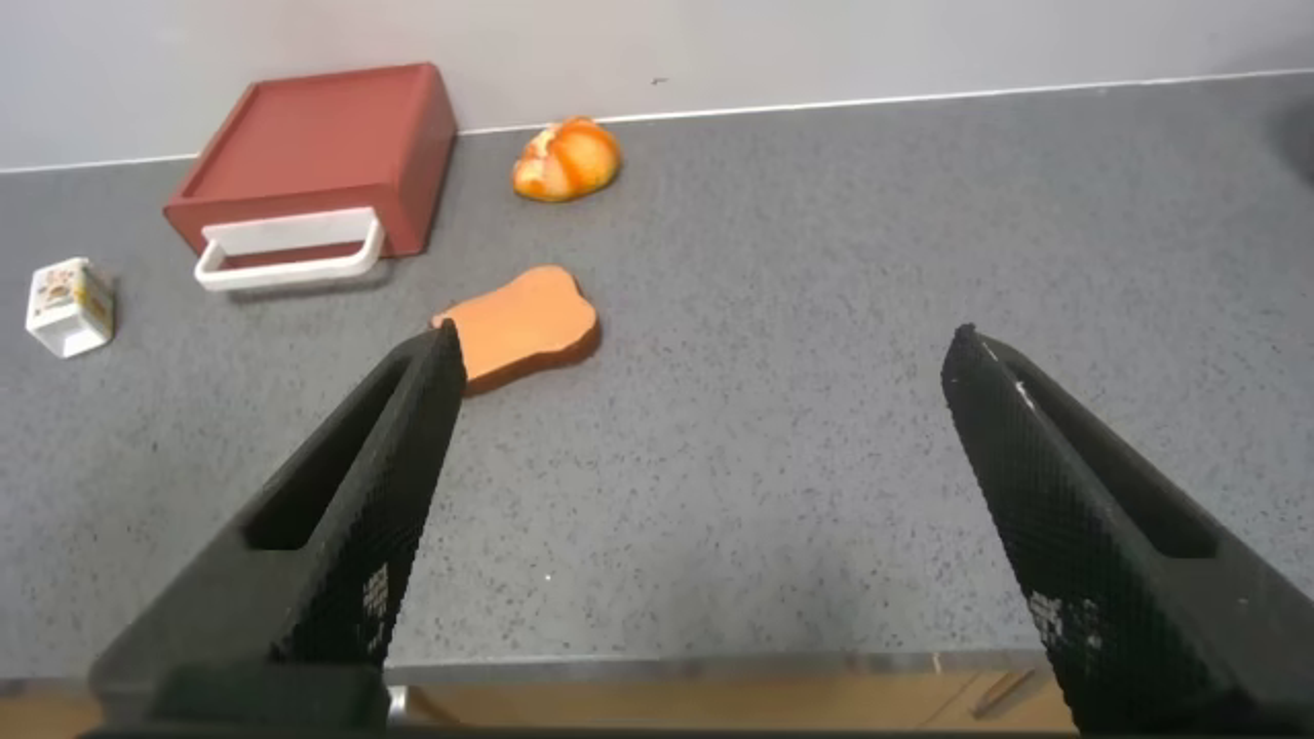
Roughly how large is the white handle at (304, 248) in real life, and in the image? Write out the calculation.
Actual size ≈ 15.7 cm
Endpoints: (198, 261), (382, 239)
Size in pixels = √((382 - 198)² + (261 - 239)²) = 185 px
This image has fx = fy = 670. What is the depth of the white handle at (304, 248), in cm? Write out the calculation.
Depth = focal length · actual size / size in pixels = 670 · 15.7 / 185 = 56.9 cm
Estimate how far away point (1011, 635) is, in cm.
35.3
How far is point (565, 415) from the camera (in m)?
0.471
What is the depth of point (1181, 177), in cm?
58.0
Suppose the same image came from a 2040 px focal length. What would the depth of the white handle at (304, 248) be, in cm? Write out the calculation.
Depth = focal length · actual size / size in pixels = 2040 · 15.7 / 185 = 173.1 cm
